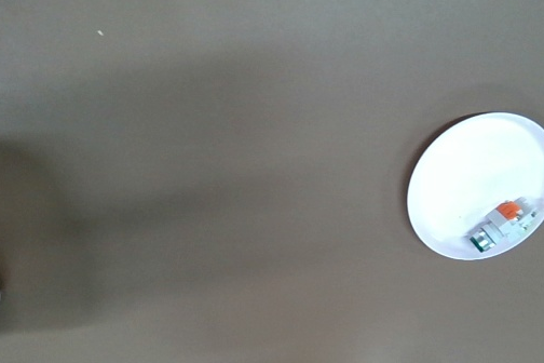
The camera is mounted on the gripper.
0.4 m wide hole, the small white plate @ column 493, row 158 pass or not yes
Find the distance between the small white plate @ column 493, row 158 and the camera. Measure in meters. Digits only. 0.492
